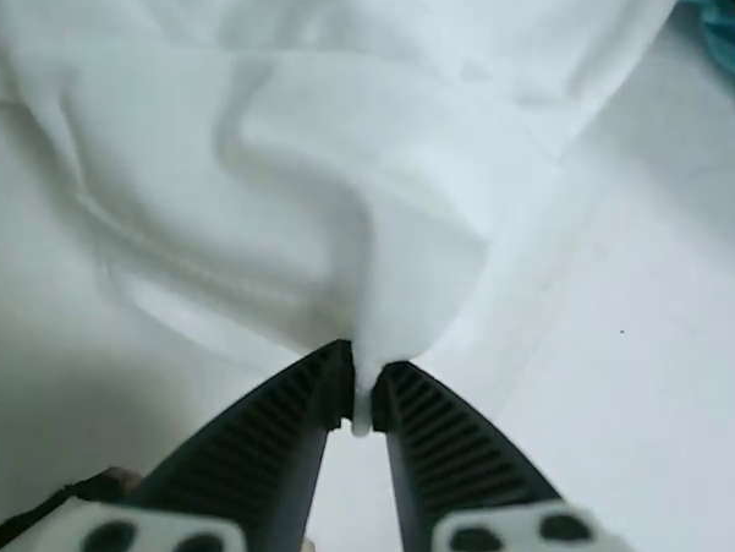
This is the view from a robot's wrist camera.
In this image, the depth of pixel 716,433 is roughly 18 centimeters.
Behind pixel 724,60, at a greater camera distance, sits pixel 354,477, by 4 centimeters.
Measured point to point, pixel 354,477 and pixel 635,432 are 10 centimeters apart.
The camera sees pixel 635,432 at a depth of 18 centimeters.
Measured from the camera, pixel 42,32 is 14 centimeters away.
Pixel 10,187 sits 15 centimeters from the camera.
